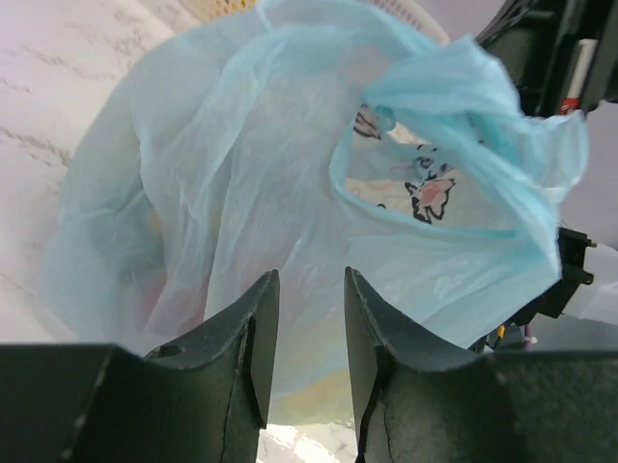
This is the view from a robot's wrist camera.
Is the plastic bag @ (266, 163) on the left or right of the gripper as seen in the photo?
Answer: left
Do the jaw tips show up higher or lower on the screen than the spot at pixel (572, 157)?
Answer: lower
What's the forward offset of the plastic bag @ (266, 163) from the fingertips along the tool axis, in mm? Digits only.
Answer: 90
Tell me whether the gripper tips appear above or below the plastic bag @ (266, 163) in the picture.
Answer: below
